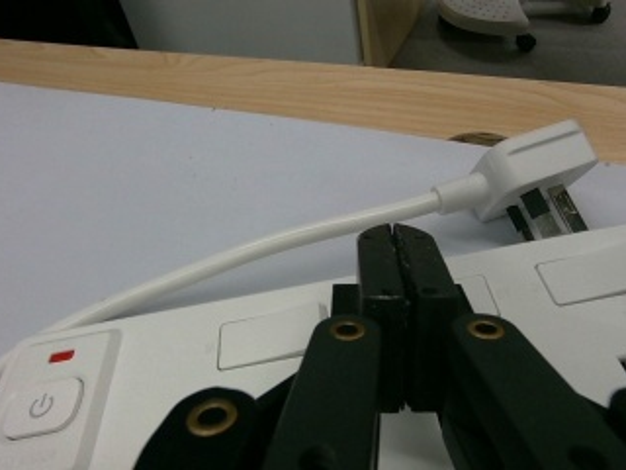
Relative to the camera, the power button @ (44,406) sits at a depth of 10.5 cm.
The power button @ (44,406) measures 1.9 cm across.
